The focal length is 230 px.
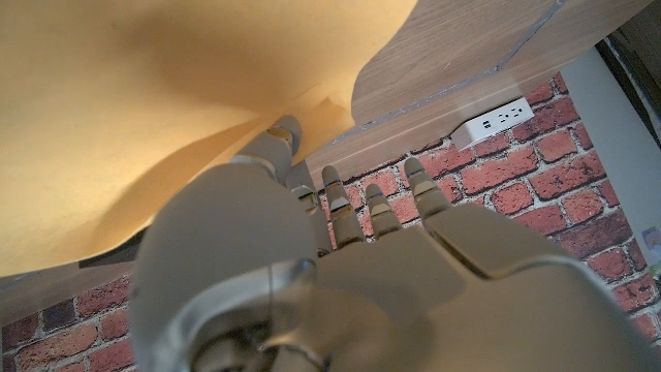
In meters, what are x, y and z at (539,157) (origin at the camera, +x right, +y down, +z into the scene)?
(0.522, -0.078, 0.559)

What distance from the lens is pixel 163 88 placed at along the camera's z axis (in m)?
0.10

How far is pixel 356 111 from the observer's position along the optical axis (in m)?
0.26

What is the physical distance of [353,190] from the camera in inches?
22.47

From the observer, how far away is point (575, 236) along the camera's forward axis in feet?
1.74

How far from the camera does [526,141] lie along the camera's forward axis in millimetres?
565

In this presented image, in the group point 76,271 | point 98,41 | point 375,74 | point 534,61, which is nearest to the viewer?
point 98,41

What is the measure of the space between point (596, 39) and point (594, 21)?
98 mm

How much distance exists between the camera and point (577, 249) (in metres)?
0.53

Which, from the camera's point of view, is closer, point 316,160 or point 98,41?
point 98,41

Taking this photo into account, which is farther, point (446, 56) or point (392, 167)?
point (392, 167)

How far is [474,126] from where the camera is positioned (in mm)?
487

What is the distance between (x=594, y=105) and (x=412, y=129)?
0.61 meters

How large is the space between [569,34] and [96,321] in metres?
1.05

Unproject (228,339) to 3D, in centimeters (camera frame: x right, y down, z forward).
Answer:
(-1.9, 2.6, 4.4)

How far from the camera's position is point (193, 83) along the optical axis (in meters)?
0.10

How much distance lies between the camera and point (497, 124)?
1.600 feet

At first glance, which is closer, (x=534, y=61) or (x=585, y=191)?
(x=534, y=61)

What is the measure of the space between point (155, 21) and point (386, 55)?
16.2cm

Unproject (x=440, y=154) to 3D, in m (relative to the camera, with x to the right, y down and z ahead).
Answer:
(0.287, -0.087, 0.573)

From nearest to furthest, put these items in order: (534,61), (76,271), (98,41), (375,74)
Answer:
(98,41), (375,74), (534,61), (76,271)

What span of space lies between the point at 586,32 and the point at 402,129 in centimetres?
25.3

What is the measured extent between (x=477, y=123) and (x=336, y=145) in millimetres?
353
